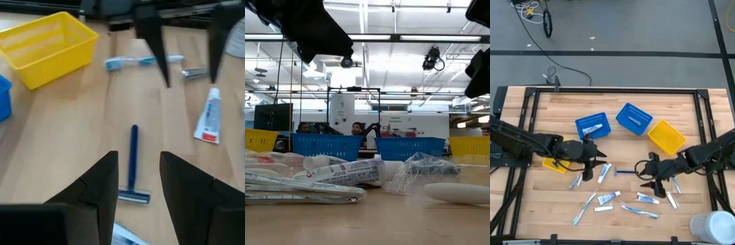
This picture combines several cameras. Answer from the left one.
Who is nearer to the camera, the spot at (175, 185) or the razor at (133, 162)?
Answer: Should be the spot at (175, 185).
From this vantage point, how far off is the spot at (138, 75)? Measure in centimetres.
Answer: About 40.8 centimetres.
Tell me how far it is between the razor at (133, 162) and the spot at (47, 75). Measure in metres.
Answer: Best guess: 0.203 metres.
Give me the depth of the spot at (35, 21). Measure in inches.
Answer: It's roughly 15.6 inches from the lens.
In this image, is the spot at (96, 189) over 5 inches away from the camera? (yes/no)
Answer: No
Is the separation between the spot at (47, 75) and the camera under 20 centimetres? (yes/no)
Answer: No
